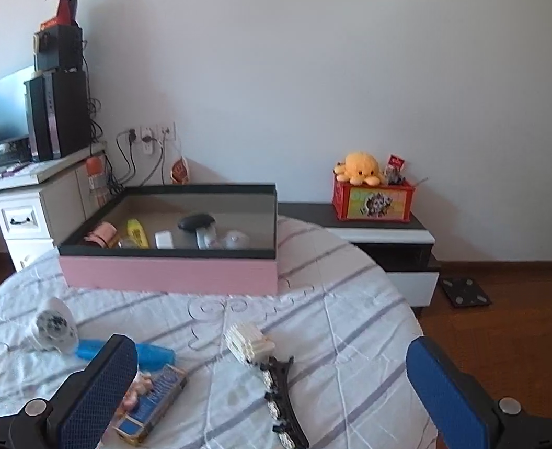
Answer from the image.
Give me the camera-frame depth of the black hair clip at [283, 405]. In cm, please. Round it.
21 centimeters.

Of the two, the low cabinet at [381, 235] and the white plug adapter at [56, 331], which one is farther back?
The low cabinet is the more distant one.

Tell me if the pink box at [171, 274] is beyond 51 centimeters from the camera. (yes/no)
no

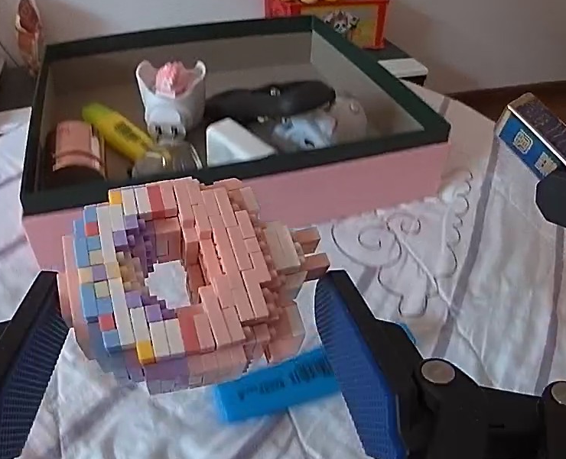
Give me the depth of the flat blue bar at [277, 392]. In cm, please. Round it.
21 centimeters.

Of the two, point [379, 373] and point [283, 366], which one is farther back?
Point [283, 366] is the more distant one.

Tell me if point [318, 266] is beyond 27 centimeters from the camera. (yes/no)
no

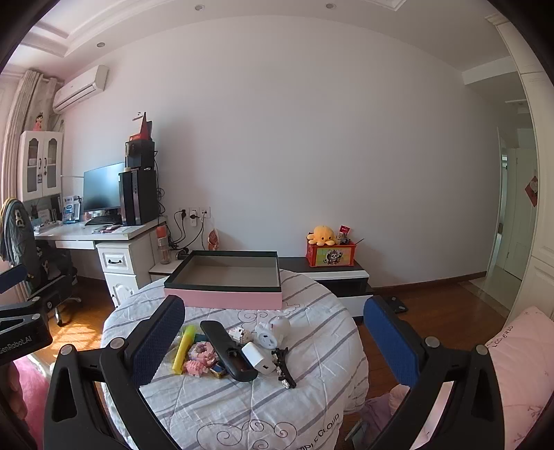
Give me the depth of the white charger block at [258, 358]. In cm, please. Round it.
28 centimeters.

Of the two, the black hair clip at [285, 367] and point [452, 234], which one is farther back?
Point [452, 234] is the more distant one.

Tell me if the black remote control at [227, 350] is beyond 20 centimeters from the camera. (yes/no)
yes

